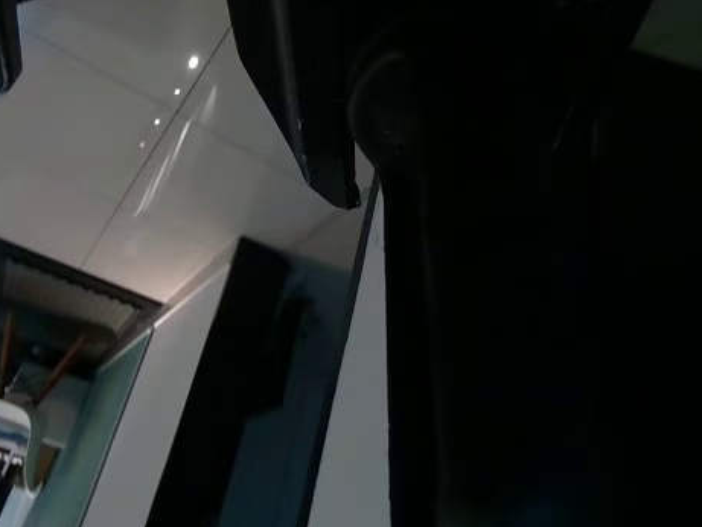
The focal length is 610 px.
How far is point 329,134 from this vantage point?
0.075 metres

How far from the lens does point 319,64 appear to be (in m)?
0.066

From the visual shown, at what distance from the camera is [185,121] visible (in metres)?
1.191

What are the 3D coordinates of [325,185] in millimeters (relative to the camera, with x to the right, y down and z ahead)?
(-4, -12, 90)

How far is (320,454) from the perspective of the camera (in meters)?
0.769

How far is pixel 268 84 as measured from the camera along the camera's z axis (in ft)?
0.235

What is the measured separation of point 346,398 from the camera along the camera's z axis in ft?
2.541

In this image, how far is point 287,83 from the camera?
68 millimetres

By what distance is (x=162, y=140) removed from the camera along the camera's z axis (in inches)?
49.43

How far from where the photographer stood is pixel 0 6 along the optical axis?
655 millimetres
